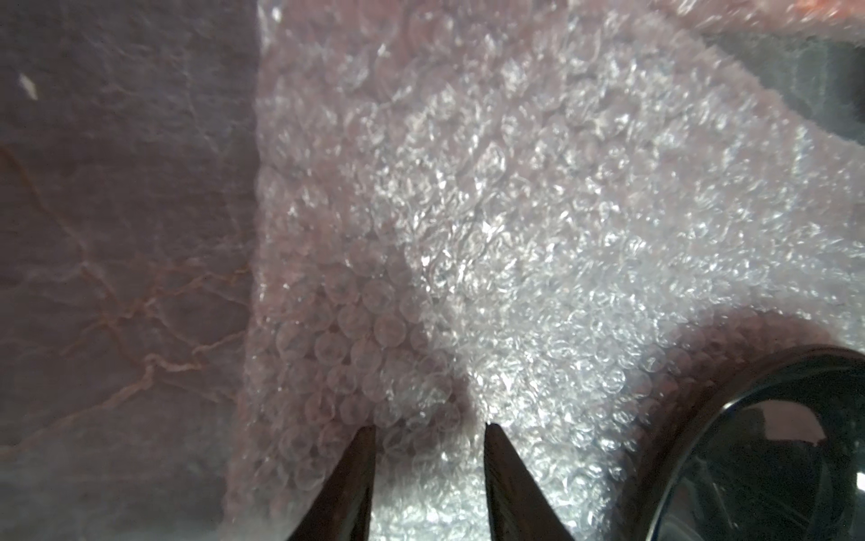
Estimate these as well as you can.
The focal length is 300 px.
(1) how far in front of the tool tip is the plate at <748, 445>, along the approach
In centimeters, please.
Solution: The plate at <748, 445>: 1.8 centimeters.
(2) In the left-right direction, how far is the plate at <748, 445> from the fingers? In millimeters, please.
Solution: 131 millimeters to the right, approximately.
